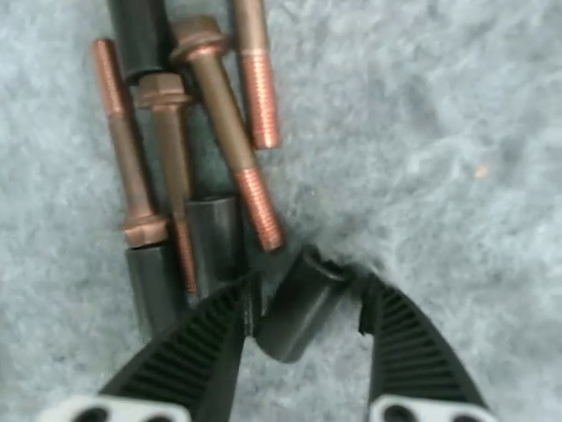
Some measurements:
**depth of the spot at pixel (354, 216)
In mm, please.**
122

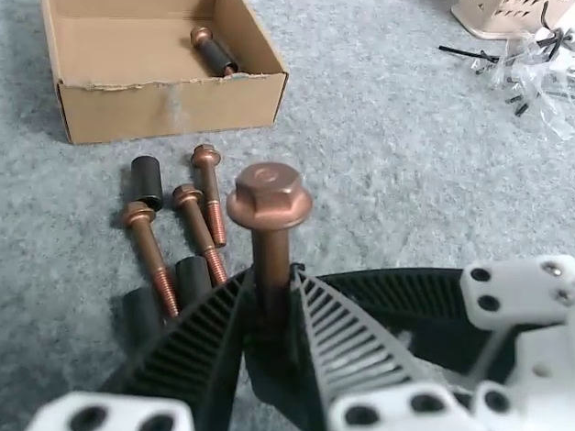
**depth of the copper bolt at pixel (269, 203)
In mm, please.**
97

